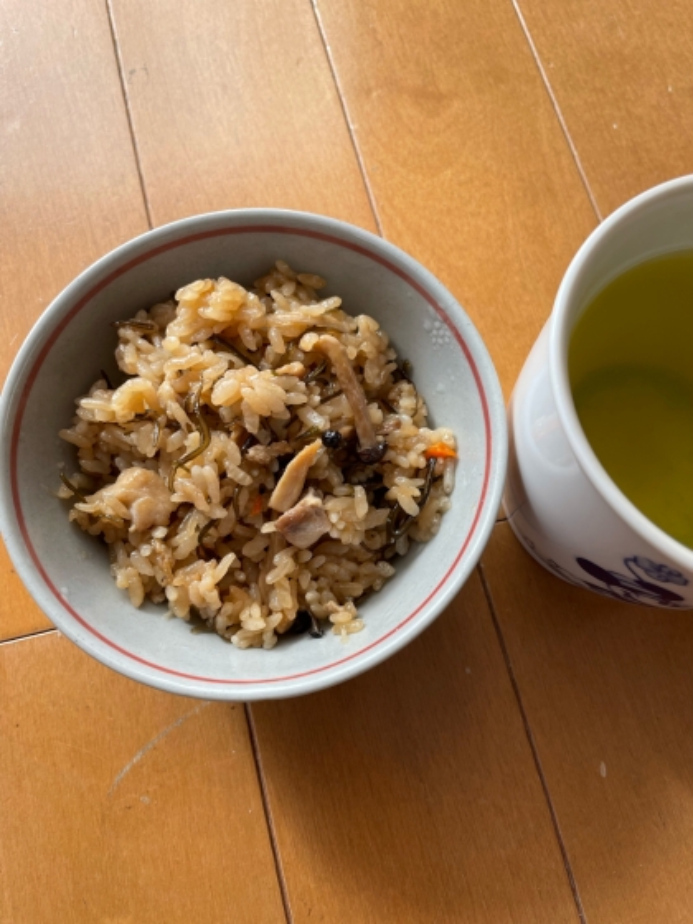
which is deeper the cooked rice located at column 248, row 452 or the spot at pixel column 117, row 9 Answer: The spot at pixel column 117, row 9.
How far does the piece of chicken located at column 294, row 477 sit from the cooked rice located at column 248, row 452? Answer: 1.3 centimetres.
How far apart are the spot at pixel column 117, row 9 and the spot at pixel column 353, row 75 in real space, point to point? Answer: 7.3 centimetres.
From where this photo was taken, how far away is the piece of chicken located at column 294, row 477? Answer: 27.1 centimetres.
